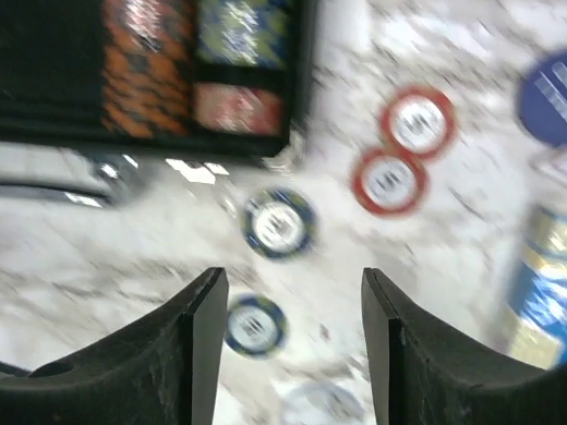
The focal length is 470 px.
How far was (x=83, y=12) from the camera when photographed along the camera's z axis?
0.811 feet

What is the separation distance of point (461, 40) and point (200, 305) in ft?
0.634

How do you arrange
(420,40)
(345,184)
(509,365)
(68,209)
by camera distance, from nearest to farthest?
(509,365)
(420,40)
(345,184)
(68,209)

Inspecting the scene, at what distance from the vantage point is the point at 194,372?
0.106m

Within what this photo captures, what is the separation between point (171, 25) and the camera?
210mm

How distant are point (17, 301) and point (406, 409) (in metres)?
0.294

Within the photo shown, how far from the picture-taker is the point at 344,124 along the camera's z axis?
24.9 centimetres

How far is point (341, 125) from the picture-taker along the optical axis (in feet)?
0.817

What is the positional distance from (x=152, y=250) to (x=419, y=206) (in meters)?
0.155

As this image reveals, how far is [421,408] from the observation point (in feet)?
0.220

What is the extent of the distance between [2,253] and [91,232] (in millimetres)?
61

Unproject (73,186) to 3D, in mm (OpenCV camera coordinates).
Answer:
(-119, -14, 276)

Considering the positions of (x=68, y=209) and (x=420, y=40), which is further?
(x=68, y=209)

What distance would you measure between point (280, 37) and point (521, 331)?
19.1cm

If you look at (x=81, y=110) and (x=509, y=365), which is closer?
(x=509, y=365)

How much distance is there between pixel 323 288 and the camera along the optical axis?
0.894 feet

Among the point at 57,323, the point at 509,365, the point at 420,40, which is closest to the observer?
the point at 509,365

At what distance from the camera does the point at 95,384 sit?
63mm

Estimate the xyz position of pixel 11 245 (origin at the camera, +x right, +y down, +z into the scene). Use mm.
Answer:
(-164, 20, 295)

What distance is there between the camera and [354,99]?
0.803 feet

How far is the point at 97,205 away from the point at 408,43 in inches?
7.50

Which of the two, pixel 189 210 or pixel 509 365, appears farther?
pixel 189 210

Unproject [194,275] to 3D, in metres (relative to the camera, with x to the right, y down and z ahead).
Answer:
(-0.052, 0.037, 0.282)
